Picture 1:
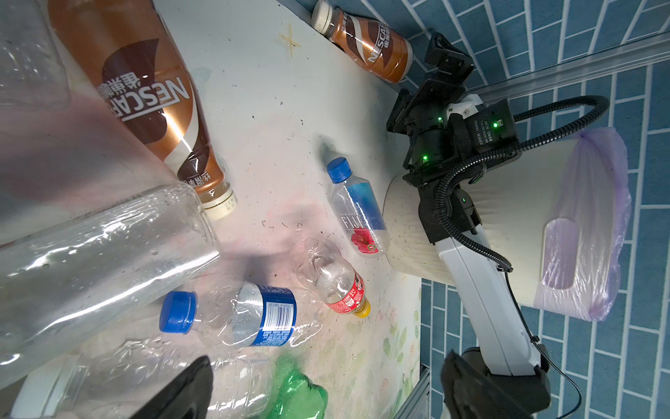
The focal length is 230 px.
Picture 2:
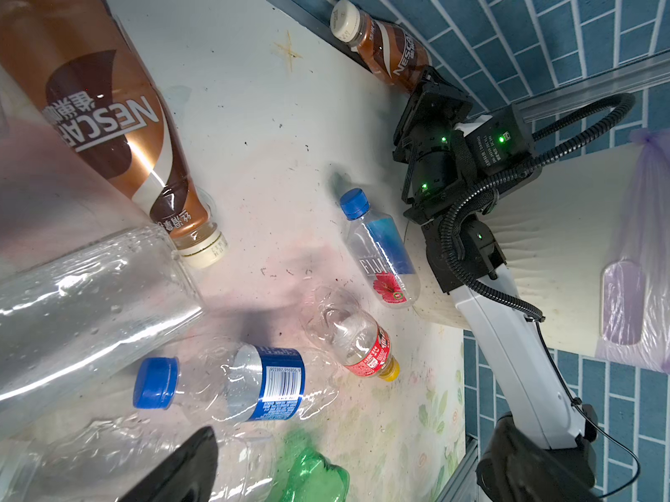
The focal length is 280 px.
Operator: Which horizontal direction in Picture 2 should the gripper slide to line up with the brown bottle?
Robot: Left
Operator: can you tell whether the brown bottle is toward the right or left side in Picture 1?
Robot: Left
